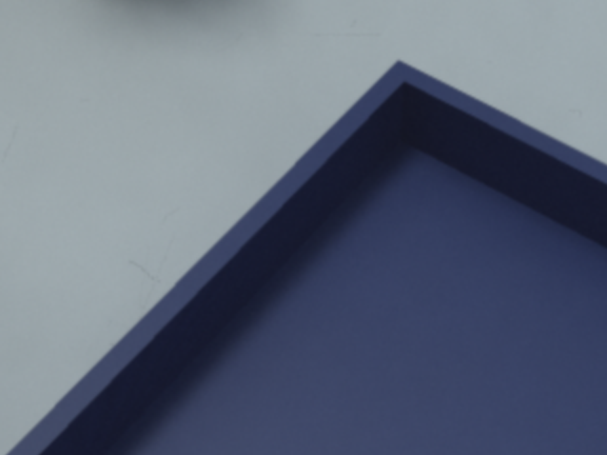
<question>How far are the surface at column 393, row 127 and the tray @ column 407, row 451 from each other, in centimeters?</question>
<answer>About 12.4 centimeters apart.</answer>
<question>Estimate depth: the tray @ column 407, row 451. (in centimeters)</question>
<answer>Approximately 52.6 centimeters.</answer>
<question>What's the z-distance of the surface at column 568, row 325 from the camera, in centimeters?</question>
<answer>Looks like 55.6 centimeters.</answer>
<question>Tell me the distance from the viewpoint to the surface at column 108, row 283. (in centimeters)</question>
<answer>Looks like 57.3 centimeters.</answer>
